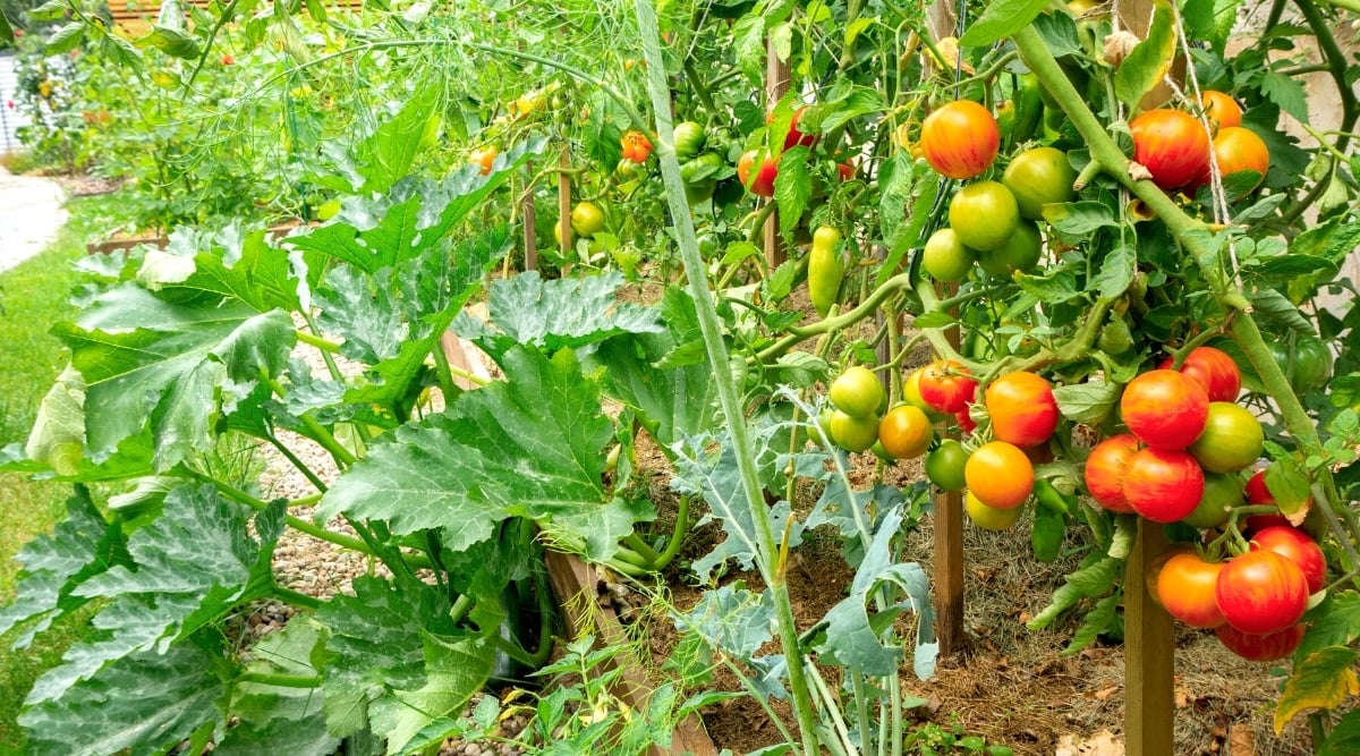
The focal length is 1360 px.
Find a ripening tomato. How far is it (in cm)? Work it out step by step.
Location: (1164, 408)
Opposite edges: (1120, 397), (1205, 421)
Span in the image = √((1205 - 1120)² + (421 - 397)²) = 88 px
Physical span ≈ 5.8 cm
Depth = focal length · physical span / span in the image = 1360 · 5.8 / 88 = 89.6 cm
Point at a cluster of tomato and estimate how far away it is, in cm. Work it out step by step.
Location: (1206, 494)
Opposite edges: (1149, 372), (1277, 657)
Span in the image = √((1277 - 1149)² + (657 - 372)²) = 312 px
Physical span ≈ 20.9 cm
Depth = focal length · physical span / span in the image = 1360 · 20.9 / 312 = 91.1 cm
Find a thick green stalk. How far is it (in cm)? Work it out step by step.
Location: (1195, 247)
Opposite edges: (1027, 27), (1349, 537)
Span in the image = √((1349 - 1027)² + (537 - 27)²) = 603 px
Physical span ≈ 41.4 cm
Depth = focal length · physical span / span in the image = 1360 · 41.4 / 603 = 93.4 cm
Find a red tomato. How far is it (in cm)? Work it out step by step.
Location: (1260, 592)
Opposite edges: (1215, 589), (1307, 596)
Span in the image = √((1307 - 1215)² + (596 - 589)²) = 92 px
Physical span ≈ 6.0 cm
Depth = focal length · physical span / span in the image = 1360 · 6.0 / 92 = 88.7 cm
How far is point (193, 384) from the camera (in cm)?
137.8
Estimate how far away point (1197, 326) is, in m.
0.986
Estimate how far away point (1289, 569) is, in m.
0.883
